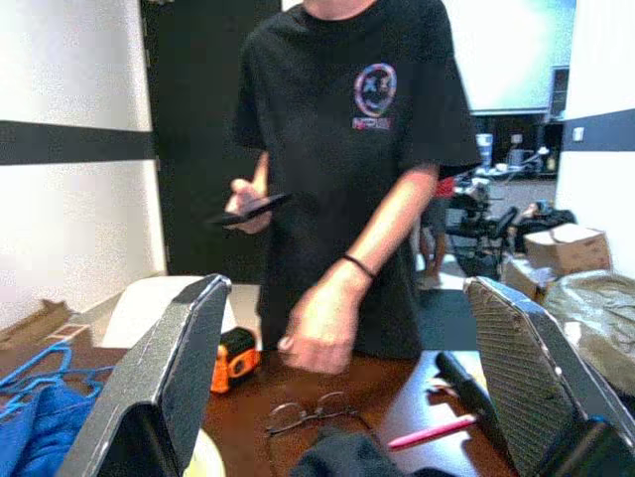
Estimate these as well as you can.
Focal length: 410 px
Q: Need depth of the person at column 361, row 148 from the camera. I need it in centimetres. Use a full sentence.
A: In camera coordinates, the person at column 361, row 148 has a depth of 71 cm.
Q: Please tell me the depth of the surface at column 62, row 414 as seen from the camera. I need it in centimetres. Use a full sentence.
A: The surface at column 62, row 414 lies at roughly 46 cm from the camera.
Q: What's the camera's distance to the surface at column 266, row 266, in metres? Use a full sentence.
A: The surface at column 266, row 266 lies at roughly 0.86 m from the camera.
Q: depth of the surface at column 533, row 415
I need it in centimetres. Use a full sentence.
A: From where the picture was taken, the surface at column 533, row 415 is about 8 cm away.
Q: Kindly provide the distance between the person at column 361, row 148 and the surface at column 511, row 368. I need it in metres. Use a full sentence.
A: Measured point to point, the person at column 361, row 148 and the surface at column 511, row 368 are 0.65 m apart.
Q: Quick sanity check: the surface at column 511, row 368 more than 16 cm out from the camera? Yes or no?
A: no
